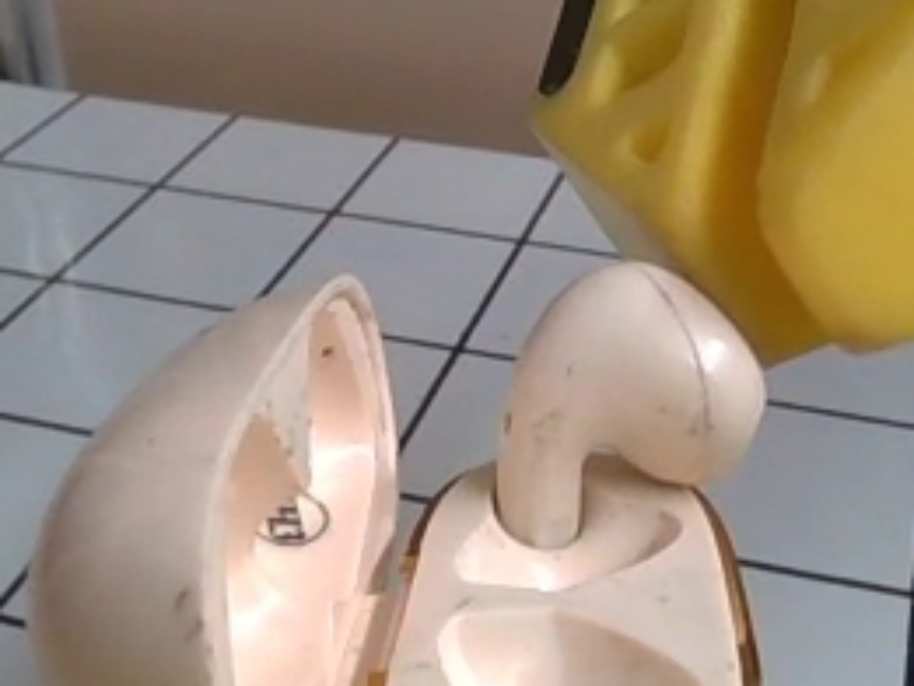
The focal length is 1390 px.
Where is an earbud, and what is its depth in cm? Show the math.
Position in the image: (635, 369)
Edges: (563, 295), (644, 473)
Size in pixels = √((644 − 563)² + (473 − 295)²) = 196 px
Physical size ≈ 1.4 cm
Distance = focal length × physical size ÷ size in pixels = 1390 × 1.4 ÷ 196 = 9.9 cm
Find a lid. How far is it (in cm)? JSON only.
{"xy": [215, 533], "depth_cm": 7.2}
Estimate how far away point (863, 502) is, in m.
0.521
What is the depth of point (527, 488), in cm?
9.3
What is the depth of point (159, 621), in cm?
7.0
